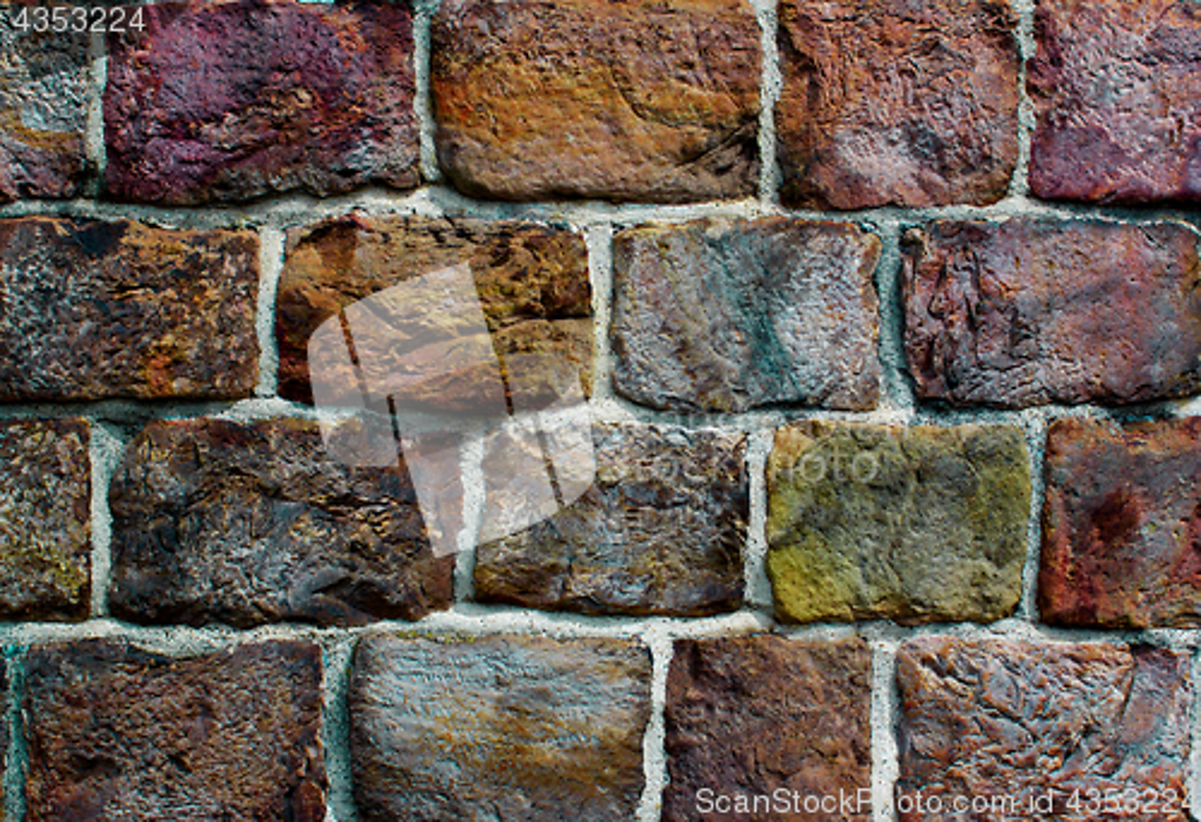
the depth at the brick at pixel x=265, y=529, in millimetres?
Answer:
about 970 millimetres
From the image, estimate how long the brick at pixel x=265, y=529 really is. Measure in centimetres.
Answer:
about 35 centimetres
